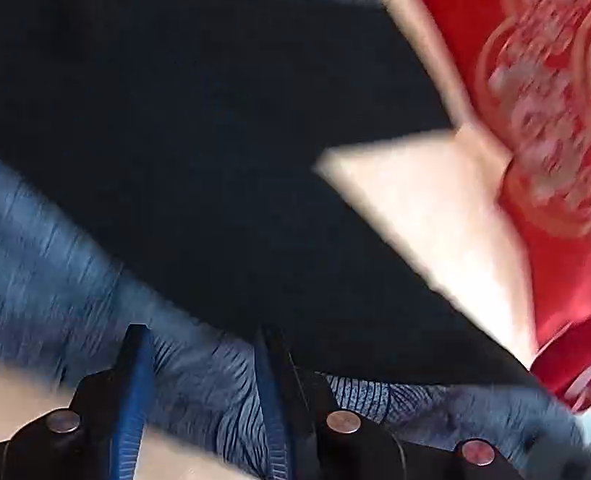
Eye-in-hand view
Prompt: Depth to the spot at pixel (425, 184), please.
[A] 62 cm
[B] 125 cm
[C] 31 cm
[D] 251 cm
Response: C

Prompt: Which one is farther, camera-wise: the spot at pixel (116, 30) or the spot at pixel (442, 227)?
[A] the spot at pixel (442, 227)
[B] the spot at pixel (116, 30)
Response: A

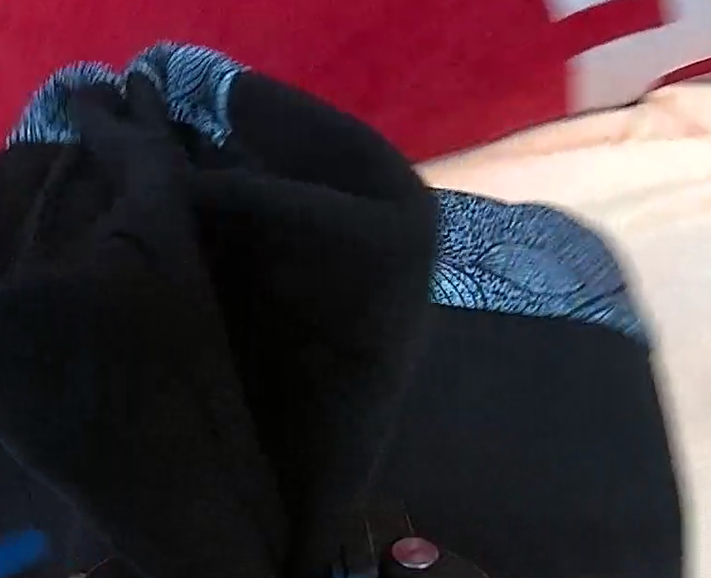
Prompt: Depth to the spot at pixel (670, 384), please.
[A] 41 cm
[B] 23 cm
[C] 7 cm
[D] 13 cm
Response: B

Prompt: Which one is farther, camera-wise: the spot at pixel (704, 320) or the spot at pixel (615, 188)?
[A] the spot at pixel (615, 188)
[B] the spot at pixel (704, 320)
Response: A

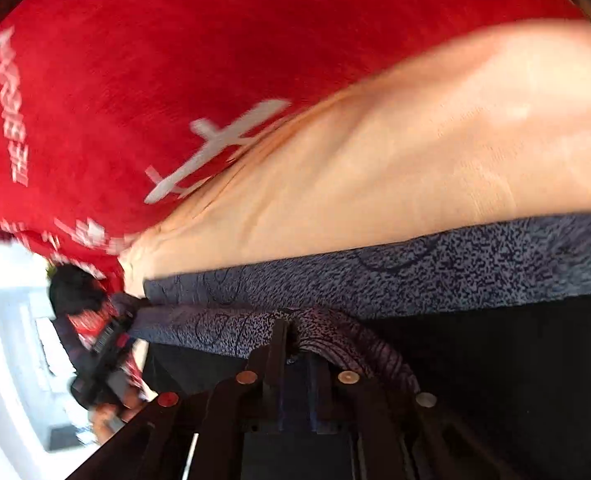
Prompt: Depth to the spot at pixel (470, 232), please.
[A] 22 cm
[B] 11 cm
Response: B

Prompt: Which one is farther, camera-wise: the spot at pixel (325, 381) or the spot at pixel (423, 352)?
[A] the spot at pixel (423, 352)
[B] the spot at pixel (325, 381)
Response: A

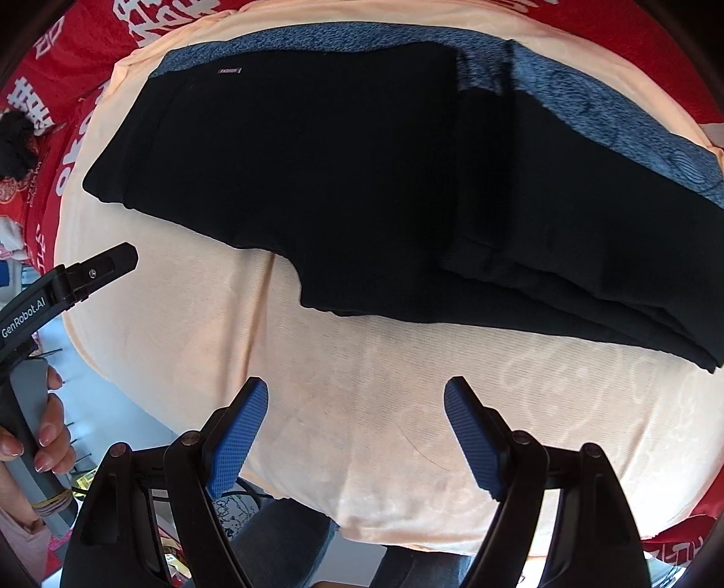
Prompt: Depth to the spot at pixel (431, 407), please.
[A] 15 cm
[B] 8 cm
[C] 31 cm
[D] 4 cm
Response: A

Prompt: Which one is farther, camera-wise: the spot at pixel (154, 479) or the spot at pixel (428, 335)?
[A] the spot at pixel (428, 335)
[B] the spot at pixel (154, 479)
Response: A

